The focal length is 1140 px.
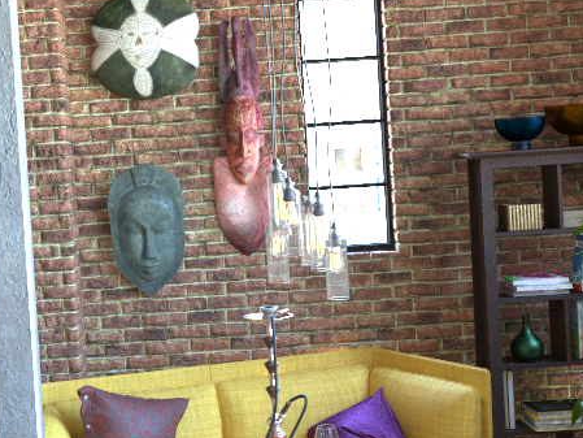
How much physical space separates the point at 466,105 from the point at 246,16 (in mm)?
1139

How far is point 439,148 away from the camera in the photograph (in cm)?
563

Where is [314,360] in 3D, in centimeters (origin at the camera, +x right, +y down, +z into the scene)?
(11, 67, 553)

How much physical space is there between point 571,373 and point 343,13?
2.05 metres

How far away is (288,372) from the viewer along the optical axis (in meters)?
5.48

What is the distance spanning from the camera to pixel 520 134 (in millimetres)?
5302

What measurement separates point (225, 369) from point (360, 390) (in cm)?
63

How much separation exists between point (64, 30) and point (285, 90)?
1.10 metres

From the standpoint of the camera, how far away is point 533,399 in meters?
5.75

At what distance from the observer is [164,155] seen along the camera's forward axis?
5.49 metres

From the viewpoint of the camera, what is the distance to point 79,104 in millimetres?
5429

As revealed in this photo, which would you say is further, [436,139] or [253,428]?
[436,139]

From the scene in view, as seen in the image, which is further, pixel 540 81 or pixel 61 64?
pixel 540 81

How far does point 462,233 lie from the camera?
5.67 meters

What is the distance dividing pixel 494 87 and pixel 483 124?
18 centimetres

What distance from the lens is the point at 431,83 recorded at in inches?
221

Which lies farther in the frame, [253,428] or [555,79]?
[555,79]

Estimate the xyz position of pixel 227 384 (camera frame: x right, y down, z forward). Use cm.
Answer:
(-29, 76, 528)

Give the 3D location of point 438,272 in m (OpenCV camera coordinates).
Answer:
(0.69, 0.25, 5.66)

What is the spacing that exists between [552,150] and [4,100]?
8.39 feet

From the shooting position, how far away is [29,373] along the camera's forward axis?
398 centimetres
